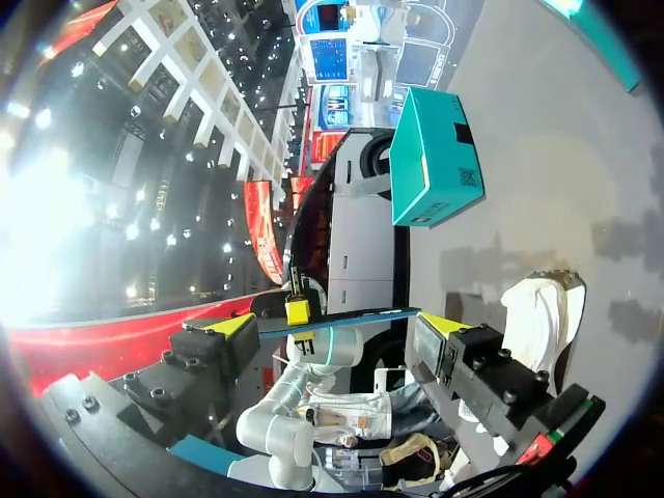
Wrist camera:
Operator: From this vantage point, how far off is the spot at (x=524, y=213) (cm)?
Robot: 27
Operator: From this vantage point, how far off is the spot at (x=429, y=291) (cm)?
Robot: 74
Operator: From this vantage point, how far off is the spot at (x=476, y=245) (cm)?
Robot: 44
Operator: From this vantage point, how far off is the spot at (x=424, y=239) (cm)?
Robot: 81
Operator: From this vantage point, how far off is the spot at (x=332, y=107) (cm)?
Robot: 671
Operator: From this vantage point, how far off is the spot at (x=362, y=175) (cm)?
Robot: 286
Operator: Estimate the distance from the camera to the spot at (x=370, y=337). I need it in cm.
Robot: 252
